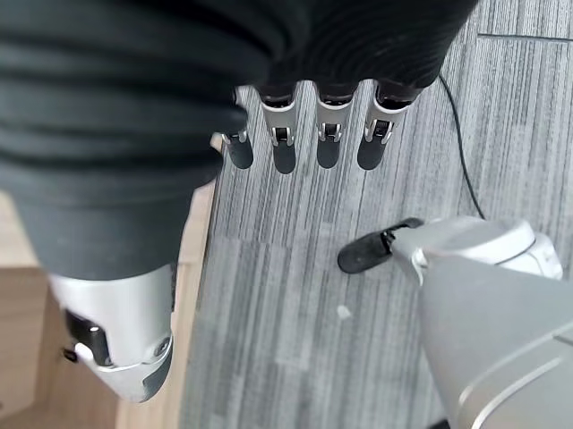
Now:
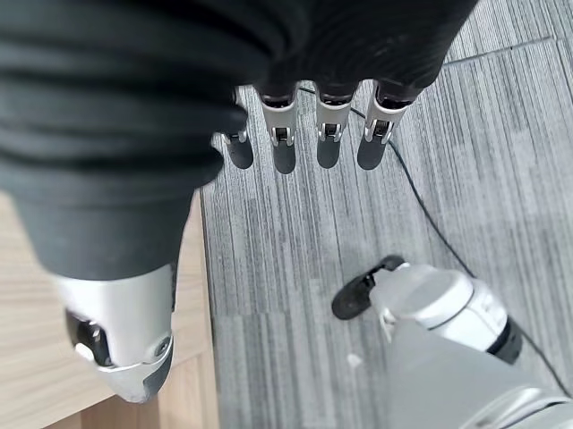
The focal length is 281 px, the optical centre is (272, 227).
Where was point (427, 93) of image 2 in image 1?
[504, 61]
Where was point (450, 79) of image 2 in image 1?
[533, 54]
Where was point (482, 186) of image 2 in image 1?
[528, 173]
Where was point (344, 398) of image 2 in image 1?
[322, 343]
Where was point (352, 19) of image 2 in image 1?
on the gripper
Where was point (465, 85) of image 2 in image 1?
[545, 65]
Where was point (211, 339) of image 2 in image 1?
[204, 255]
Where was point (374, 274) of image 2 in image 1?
[394, 231]
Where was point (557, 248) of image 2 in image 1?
out of view
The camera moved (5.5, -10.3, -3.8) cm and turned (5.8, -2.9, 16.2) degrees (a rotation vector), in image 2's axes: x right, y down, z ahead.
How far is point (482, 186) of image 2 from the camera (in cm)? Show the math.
In image 1: (528, 173)
Lens distortion: small
Corrected for the turn = (528, 173) rotated by (-5.8, 2.9, -16.2) degrees = (525, 128)
Parallax in y = 128 − 186 = -58 px
Pixels from centre = 128 − 227 = -99 px
Depth = (focal length × move down − pixels from centre × move ahead) ÷ parallax = (281 × (-10.3) − (-99) × (-3.8)) ÷ (-58) = (-2894.3 − 376.2) ÷ (-58) = -3270.5 ÷ (-58) = 56.4 cm
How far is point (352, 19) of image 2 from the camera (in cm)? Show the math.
In image 1: it moves with the camera, so can't triangulate
Estimated depth ≈ 6.3 cm
